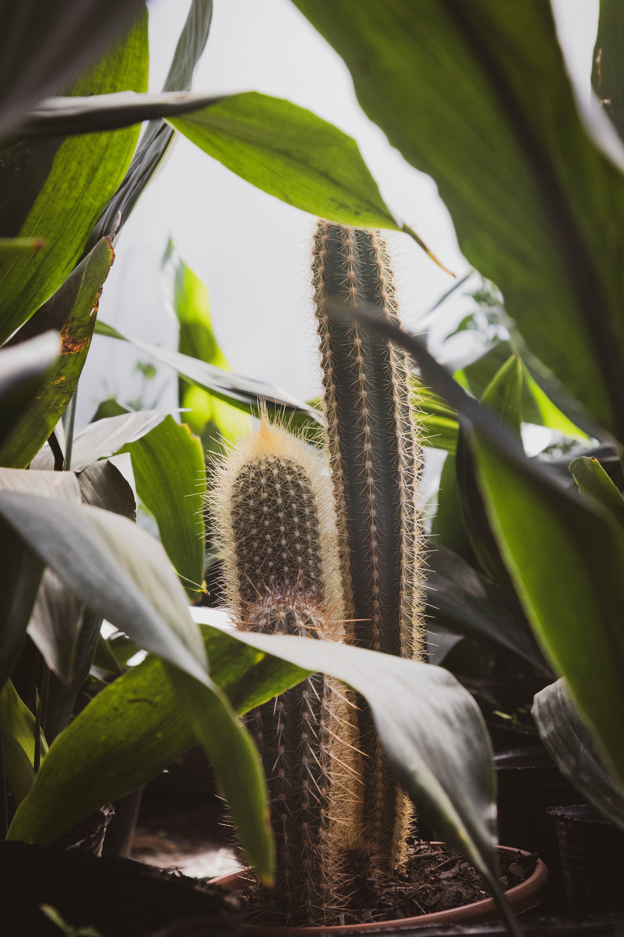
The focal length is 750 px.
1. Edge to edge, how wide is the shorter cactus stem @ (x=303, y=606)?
~52 mm
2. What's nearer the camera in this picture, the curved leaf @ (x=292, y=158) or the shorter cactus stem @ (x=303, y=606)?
The curved leaf
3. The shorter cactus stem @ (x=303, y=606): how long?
~256 mm
